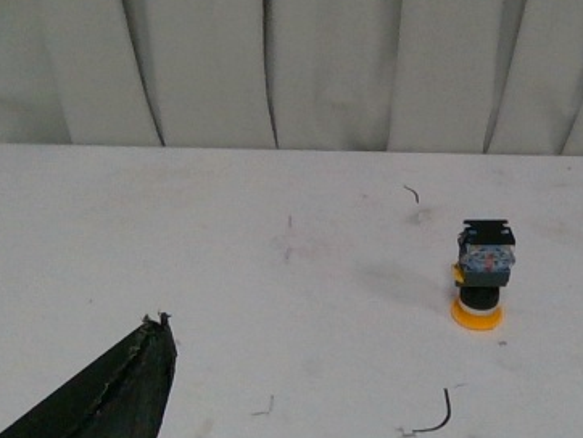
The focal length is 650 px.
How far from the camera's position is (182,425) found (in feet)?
1.333

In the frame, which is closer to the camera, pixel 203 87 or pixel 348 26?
pixel 348 26

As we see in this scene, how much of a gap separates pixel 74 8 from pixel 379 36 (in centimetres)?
28.1

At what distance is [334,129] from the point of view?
0.682 m

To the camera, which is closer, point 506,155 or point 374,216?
point 374,216

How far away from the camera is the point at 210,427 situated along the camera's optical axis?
404 millimetres

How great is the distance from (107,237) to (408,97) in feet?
1.036

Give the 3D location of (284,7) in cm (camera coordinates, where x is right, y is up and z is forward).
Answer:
(-0.6, 19.7, 59.2)

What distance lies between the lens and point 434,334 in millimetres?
462

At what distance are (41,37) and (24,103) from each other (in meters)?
0.083

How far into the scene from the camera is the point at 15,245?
57.4 centimetres

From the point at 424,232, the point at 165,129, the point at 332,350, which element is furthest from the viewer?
the point at 165,129

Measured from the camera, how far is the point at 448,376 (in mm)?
428

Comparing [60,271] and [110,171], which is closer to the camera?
[60,271]

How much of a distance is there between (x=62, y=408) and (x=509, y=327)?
0.430m

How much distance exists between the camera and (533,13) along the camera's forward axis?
569mm

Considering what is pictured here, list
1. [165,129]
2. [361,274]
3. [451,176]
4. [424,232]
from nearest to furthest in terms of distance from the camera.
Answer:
[361,274] < [424,232] < [451,176] < [165,129]

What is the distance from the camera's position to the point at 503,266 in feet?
1.409

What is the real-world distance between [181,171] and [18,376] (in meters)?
0.277

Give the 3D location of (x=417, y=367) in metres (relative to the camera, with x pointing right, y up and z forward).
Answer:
(0.087, -0.101, 0.434)

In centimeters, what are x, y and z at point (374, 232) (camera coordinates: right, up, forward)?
(7.5, -1.2, 56.9)

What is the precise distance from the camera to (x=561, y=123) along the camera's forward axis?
0.654 m

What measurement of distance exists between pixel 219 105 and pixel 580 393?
43.7 cm
